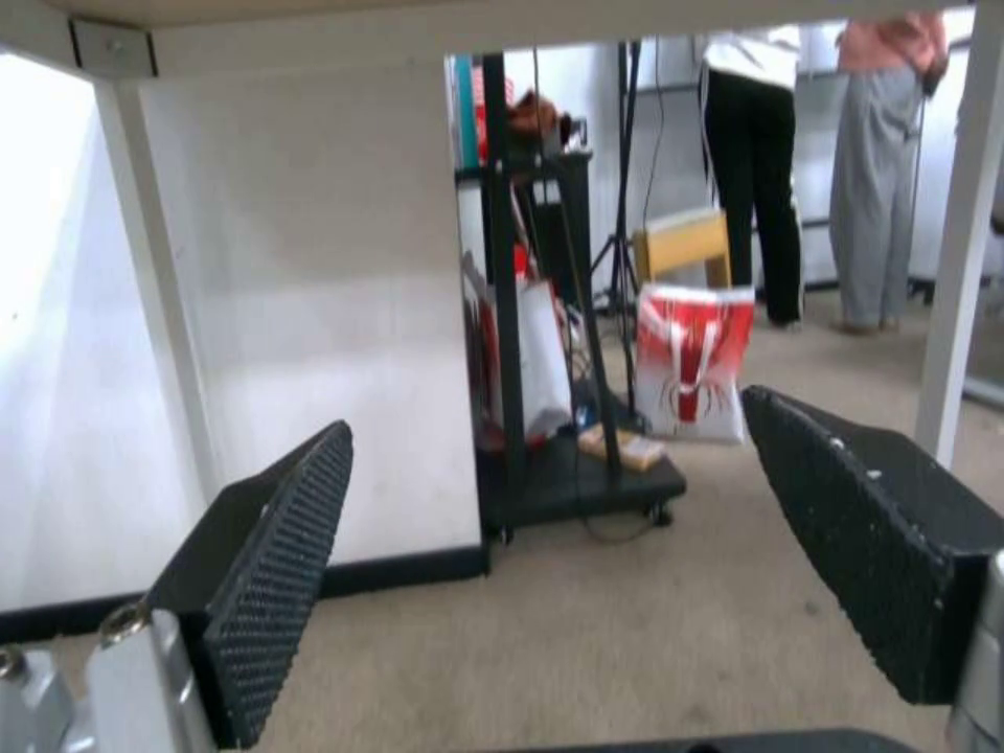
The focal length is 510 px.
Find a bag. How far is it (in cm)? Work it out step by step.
Position in the image: (691, 331)
Edge pixels: (637, 357), (739, 365)
Apparent span = √((739 − 637)² + (365 − 357)²) = 102 px
Physical span ≈ 25.4 cm
Depth = focal length × physical span / apparent span = 510 × 25.4 / 102 = 127.0 cm
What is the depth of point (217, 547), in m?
0.08
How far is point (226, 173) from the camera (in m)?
0.79
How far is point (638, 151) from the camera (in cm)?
277.4
